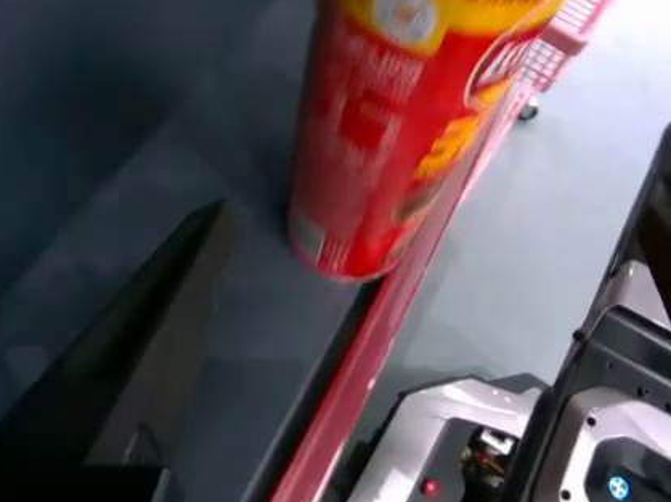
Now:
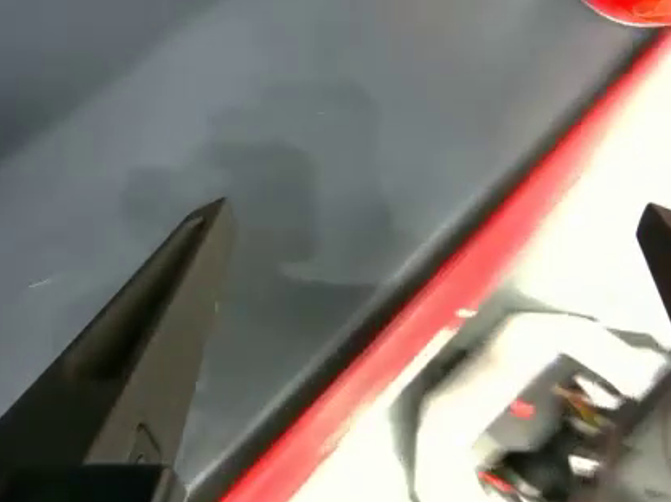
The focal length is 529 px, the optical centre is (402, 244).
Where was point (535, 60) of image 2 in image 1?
[303, 282]
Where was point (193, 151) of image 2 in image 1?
out of view
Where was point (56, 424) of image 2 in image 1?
on the gripper
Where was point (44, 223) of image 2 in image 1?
out of view
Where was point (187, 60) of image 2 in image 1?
out of view
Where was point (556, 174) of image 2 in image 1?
[346, 380]
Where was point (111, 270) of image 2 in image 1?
out of view
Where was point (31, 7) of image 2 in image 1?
out of view
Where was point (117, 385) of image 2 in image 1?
on the gripper
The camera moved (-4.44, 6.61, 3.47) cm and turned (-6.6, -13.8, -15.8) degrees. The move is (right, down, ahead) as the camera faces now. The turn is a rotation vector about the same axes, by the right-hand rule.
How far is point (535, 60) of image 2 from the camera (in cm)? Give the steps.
Match in image 1: (303, 282)
Lens distortion: small
With the camera's turn undone = (303, 282) rotated by (6.6, 13.8, 15.8) degrees = (432, 211)
Parallax in y = 211 - 60 = 151 px
Pixels from centre = 211 - 244 = -33 px
Depth = (focal length × move down - pixels from centre × move ahead) / parallax = (529 × 6.61 - (-33) × 3.47) / 151 = (3496.69 - (-114.51)) / 151 = 3611.2 / 151 = 23.9 cm
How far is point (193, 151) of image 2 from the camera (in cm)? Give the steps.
Match in image 1: out of view, so can't triangulate
Estimated depth ≈ 21.2 cm
